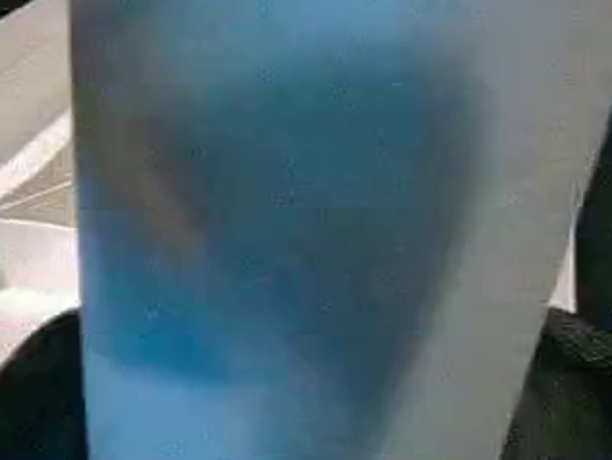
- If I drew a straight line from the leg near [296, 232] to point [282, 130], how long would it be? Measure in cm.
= 0.7
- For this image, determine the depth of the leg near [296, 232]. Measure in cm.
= 5.2
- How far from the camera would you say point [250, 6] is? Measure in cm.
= 4.6
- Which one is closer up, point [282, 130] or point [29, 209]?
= point [282, 130]
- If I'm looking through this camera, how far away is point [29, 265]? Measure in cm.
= 28.1
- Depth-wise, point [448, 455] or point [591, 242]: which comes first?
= point [448, 455]
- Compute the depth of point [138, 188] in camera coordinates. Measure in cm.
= 5.4
